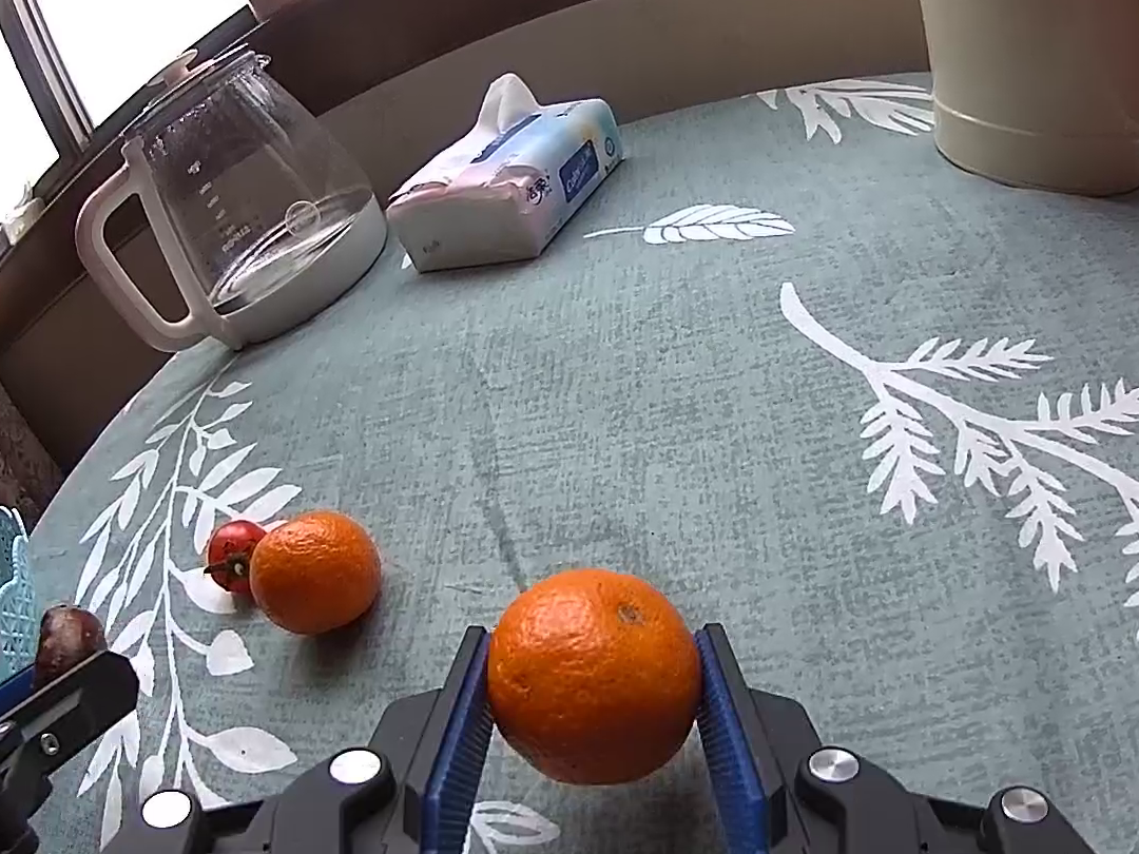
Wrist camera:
Under the convention that brightness falls off with distance from the lens in a depth image, which object shows up more brightly, the orange at (591, 655) or the cherry tomato at (233, 540)?
=> The orange.
When the orange at (591, 655) is pulled away from the cherry tomato at (233, 540), which side of the orange at (591, 655) goes first, right or left?
=> Right.
Someone named the side of the orange at (591, 655) that the cherry tomato at (233, 540) is on and got it right. Which side did they name, left or right?
=> Left.
Raising the minimum range of a depth filter until one of the orange at (591, 655) or the cherry tomato at (233, 540) is dropped, which goes first?
=> The orange.
